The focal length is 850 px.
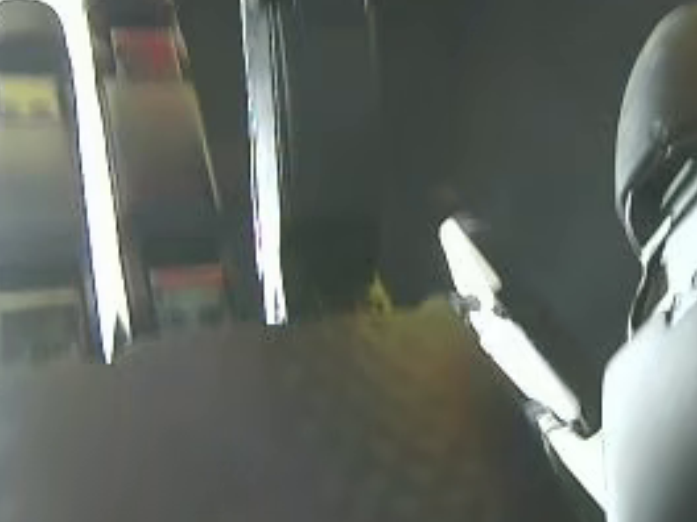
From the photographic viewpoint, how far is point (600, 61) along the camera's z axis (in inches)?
26.62

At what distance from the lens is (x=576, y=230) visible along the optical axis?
70.1 centimetres

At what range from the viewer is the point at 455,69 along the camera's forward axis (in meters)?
0.71

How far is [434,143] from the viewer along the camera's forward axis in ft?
2.37

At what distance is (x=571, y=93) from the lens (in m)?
0.69

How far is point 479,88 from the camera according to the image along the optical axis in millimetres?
707
